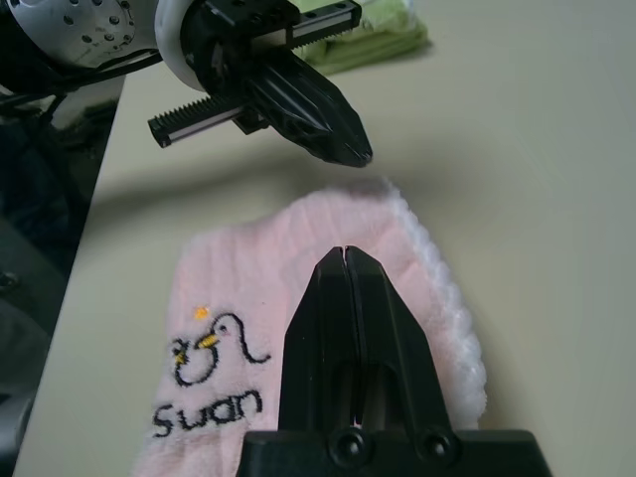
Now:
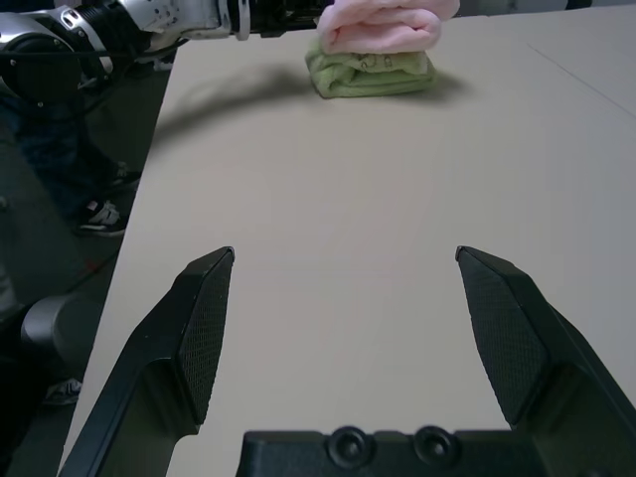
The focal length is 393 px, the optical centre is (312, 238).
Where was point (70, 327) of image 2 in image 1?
hidden
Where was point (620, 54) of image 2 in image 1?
out of view
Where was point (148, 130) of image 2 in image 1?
hidden
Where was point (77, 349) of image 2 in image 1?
hidden
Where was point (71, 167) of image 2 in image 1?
[66, 230]
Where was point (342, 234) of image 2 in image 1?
hidden
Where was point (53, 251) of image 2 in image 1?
hidden
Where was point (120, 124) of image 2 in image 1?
hidden
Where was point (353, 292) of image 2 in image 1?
hidden
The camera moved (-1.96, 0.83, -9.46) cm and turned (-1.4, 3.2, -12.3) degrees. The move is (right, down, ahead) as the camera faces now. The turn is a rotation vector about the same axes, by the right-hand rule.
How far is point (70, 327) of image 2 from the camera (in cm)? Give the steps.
Same point in image 1: hidden, so can't triangulate
Depth ≈ 41.3 cm
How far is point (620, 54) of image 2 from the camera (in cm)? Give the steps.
Same point in image 1: out of view, so can't triangulate
Depth ≈ 53.5 cm
